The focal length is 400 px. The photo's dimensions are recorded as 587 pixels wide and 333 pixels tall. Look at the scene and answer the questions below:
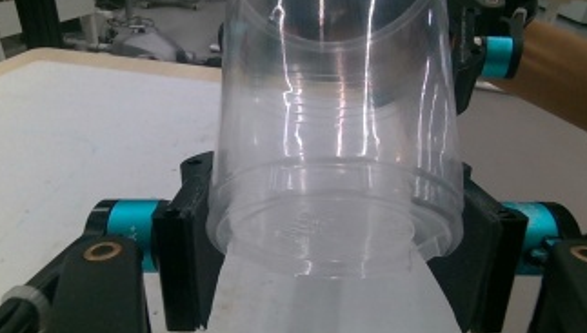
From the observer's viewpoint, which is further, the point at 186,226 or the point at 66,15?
the point at 66,15

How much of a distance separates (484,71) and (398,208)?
10.9 centimetres

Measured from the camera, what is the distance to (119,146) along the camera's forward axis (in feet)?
1.231

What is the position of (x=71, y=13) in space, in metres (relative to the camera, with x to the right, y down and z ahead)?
(-1.315, -0.905, 2.324)

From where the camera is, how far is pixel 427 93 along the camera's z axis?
3.34 inches

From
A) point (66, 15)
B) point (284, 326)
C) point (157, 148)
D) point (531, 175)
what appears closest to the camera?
point (284, 326)

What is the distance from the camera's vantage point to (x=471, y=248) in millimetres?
85

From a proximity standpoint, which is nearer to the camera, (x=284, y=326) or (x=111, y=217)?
(x=111, y=217)

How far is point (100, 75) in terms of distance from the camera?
0.526m

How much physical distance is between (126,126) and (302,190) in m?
0.380

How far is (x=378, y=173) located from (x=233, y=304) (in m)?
0.182

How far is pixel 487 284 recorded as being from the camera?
81mm

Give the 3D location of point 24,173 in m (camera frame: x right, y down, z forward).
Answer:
(-0.223, 0.006, 0.320)

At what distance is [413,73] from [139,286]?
0.067 metres

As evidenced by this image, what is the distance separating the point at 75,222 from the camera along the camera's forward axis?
10.88 inches

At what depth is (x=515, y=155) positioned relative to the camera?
190.8 centimetres

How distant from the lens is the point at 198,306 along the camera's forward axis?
3.39 inches

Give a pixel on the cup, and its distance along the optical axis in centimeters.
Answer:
(337, 142), 7.9 centimeters
